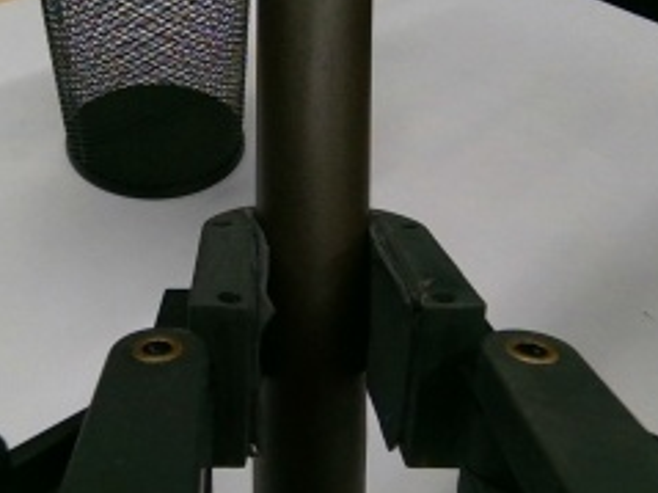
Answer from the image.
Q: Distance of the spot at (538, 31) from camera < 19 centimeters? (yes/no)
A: no
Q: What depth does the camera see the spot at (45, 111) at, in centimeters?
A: 28.8 centimeters
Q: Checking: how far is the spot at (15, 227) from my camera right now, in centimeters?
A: 23.2 centimeters
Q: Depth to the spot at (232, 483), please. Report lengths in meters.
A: 0.177 meters
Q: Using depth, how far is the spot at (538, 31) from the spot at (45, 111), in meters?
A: 0.324 meters
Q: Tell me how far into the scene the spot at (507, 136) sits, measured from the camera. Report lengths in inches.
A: 13.0 inches
